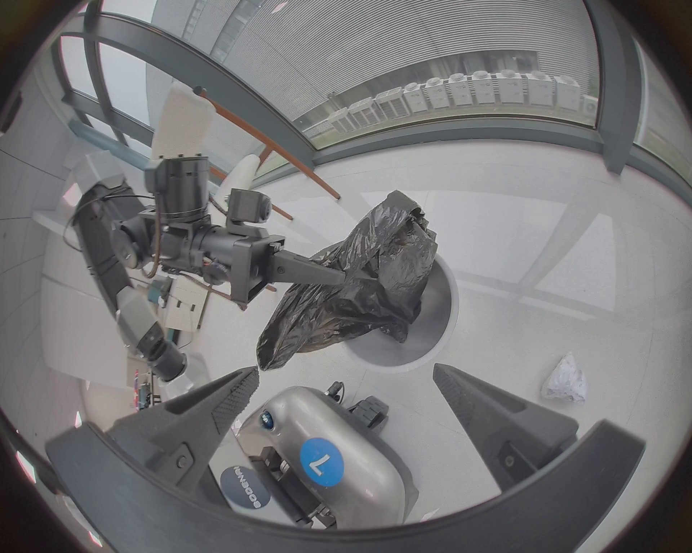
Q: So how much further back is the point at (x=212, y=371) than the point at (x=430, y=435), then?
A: The point at (x=212, y=371) sits 83.6 cm further back.
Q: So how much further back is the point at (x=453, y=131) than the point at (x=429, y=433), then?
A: The point at (x=453, y=131) sits 15.9 cm further back.
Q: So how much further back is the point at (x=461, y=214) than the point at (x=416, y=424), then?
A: The point at (x=461, y=214) sits 8.8 cm further back.
